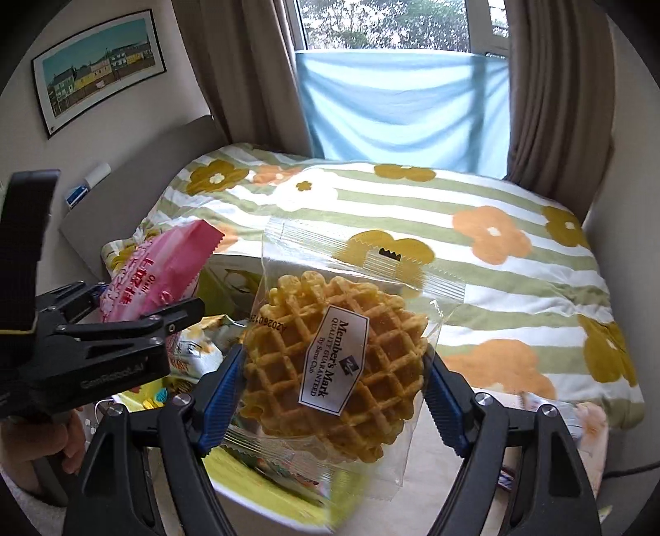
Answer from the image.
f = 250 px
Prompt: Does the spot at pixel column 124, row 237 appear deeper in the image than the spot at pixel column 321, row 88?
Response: no

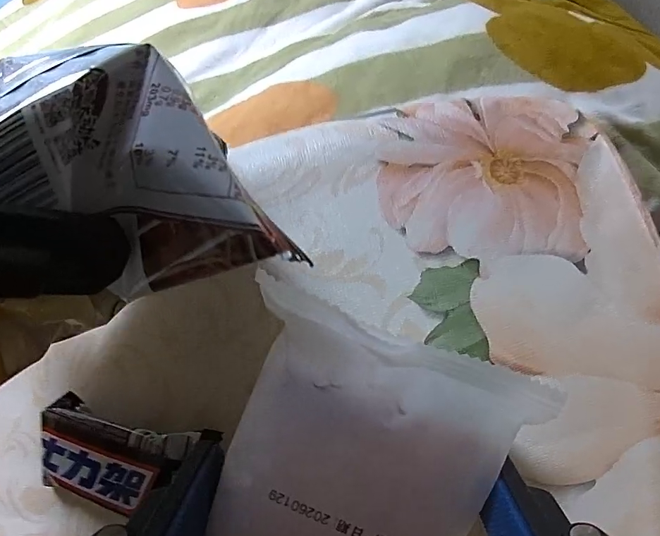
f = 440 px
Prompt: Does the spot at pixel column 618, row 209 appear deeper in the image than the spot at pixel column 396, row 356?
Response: yes

